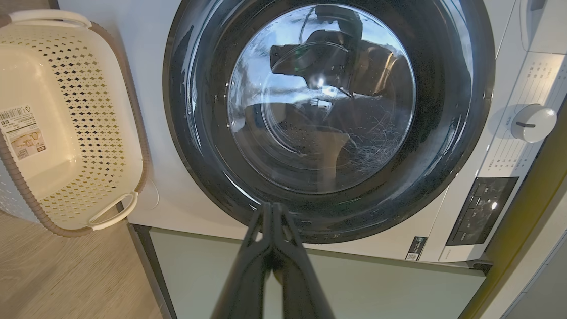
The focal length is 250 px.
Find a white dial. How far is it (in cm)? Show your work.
Position in the image: (534, 120)
Edges: (526, 141), (540, 104)
Size in pixels = √((540 - 526)² + (141 - 104)²) = 40 px
Real size ≈ 5.2 cm
Depth = focal length × real size / size in pixels = 250 × 5.2 / 40 = 32.5 cm
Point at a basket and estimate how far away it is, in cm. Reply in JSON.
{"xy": [47, 132], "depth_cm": 42.9}
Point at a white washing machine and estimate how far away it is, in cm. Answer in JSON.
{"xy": [364, 207], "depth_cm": 43.2}
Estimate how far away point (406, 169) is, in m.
0.391
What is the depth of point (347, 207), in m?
0.441
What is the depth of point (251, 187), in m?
0.462
